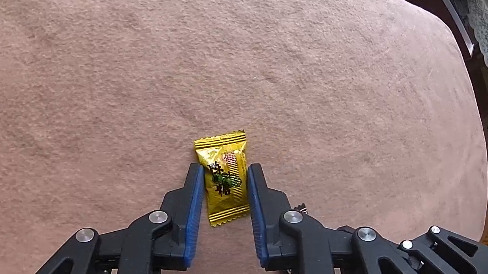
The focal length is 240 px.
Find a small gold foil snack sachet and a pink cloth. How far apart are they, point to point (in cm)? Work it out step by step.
Small gold foil snack sachet: pixel (222, 155), depth ≈ 12.5 cm
Pink cloth: pixel (107, 60), depth ≈ 12.6 cm
Gap in the image plane ≈ 8.4 cm
Depth gap = 12.6 - 12.5 = 0.1 cm
Distance = √(gap in the image plane² + depth gap²) = √(8.4² + 0.1²) = 8.4 cm
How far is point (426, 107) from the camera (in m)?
0.195
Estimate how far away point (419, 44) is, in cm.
22.3
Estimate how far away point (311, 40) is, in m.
0.169
